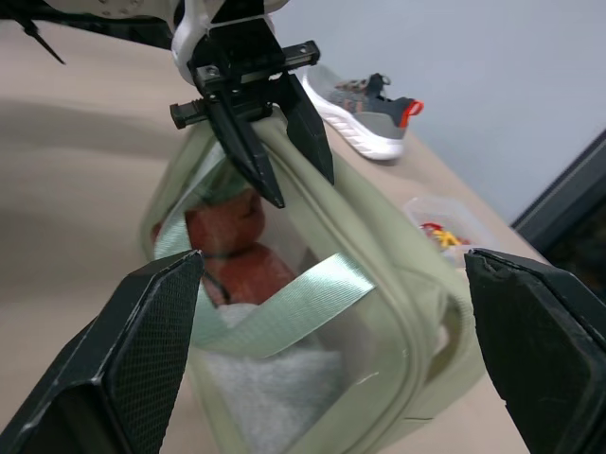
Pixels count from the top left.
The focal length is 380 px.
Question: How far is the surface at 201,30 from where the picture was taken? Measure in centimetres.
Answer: 20.8 cm

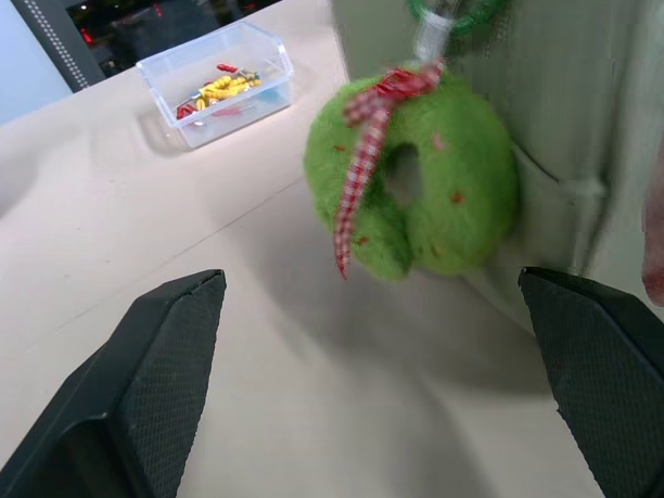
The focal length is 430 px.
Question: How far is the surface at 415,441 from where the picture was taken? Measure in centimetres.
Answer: 13.1 cm

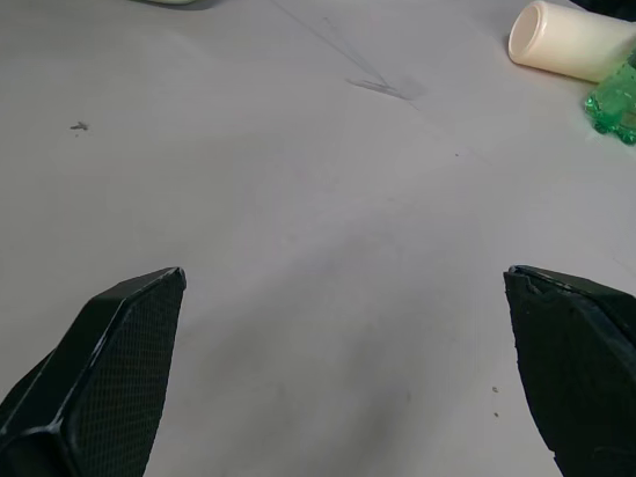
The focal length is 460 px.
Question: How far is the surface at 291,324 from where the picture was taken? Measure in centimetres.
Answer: 20.2 cm

